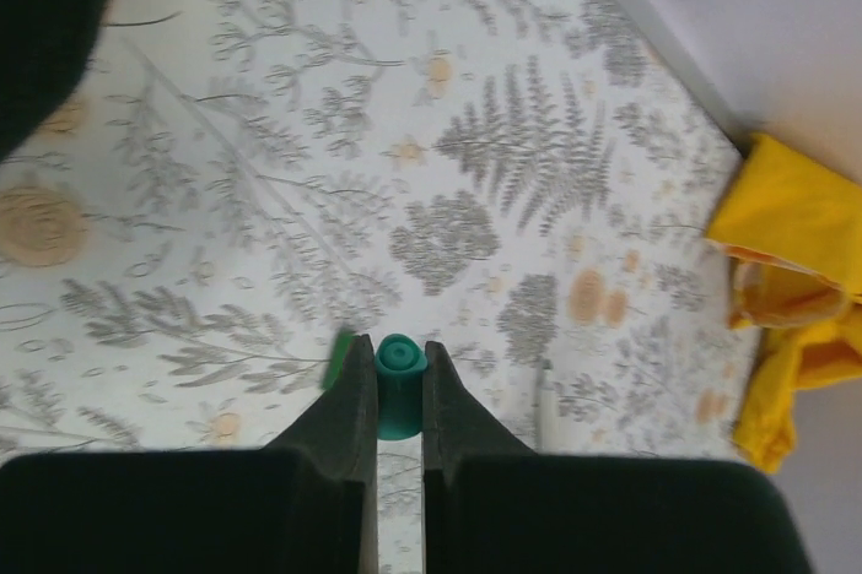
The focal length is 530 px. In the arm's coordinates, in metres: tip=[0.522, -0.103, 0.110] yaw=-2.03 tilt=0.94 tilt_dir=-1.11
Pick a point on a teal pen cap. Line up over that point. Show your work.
Teal pen cap: pixel (398, 390)
Spot straight below the gripper: (261, 299)
Gap right in the picture ≈ -0.020 m (measured parallel to the ground, though from here the point appears right of the landing spot)
Gap up in the picture ≈ -0.001 m
Picture right, in the arm's axes = (cos(yaw), sin(yaw)) = (cos(-2.03), sin(-2.03)) = (-0.443, -0.896)
Picture up, in the arm's axes = (-sin(yaw), cos(yaw)) = (0.896, -0.443)
Move = gap right × picture right + gap up × picture up = -0.020 × (-0.443, -0.896) + (-0.001) × (0.896, -0.443) = (0.008, 0.018) m
Goal = tip + move = (0.522, -0.103) + (0.008, 0.018) = (0.530, -0.085) m
Distance to move = √(0.008² + 0.018²) = 0.01970 m
Lined up already (within 0.02 m)? 0.01970 < 0.02, so yes
